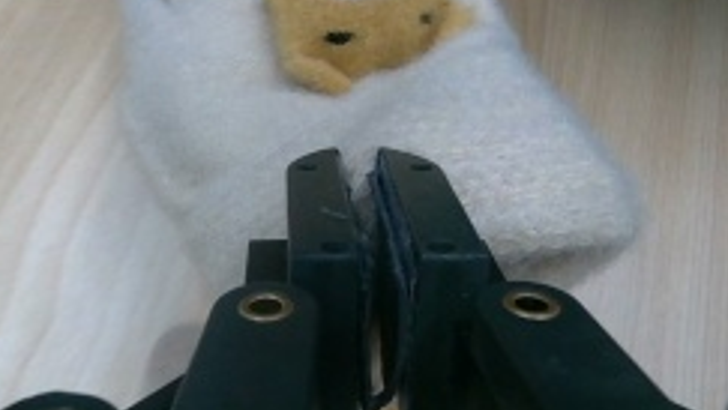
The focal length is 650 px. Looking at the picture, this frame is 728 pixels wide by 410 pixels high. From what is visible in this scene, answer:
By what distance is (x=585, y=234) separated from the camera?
0.366ft

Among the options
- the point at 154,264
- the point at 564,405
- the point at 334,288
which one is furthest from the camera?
the point at 154,264

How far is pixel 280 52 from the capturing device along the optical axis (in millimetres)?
167

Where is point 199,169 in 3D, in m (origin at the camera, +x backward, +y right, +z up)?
(-0.155, -0.040, 0.009)

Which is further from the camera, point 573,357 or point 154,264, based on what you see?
point 154,264

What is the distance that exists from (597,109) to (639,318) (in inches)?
3.00

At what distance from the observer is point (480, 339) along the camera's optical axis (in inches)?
2.90

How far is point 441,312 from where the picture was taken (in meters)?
0.081

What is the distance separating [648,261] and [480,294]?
14.9 cm

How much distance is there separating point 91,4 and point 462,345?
219 mm

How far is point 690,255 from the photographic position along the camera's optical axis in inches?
8.20

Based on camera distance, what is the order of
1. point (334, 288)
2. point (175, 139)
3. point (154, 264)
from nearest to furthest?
point (334, 288)
point (175, 139)
point (154, 264)

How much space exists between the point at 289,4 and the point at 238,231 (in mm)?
64

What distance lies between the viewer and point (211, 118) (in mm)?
160

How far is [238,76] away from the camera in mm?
165

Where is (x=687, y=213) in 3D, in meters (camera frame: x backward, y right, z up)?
(-0.216, 0.103, -0.003)

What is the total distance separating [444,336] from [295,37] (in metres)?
0.106

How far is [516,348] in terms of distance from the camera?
6.8cm

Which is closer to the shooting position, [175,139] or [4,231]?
[175,139]

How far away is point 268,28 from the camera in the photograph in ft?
0.561

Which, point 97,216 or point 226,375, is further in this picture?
point 97,216

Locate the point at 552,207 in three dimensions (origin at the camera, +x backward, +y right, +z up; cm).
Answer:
(-11.0, 3.1, -0.1)
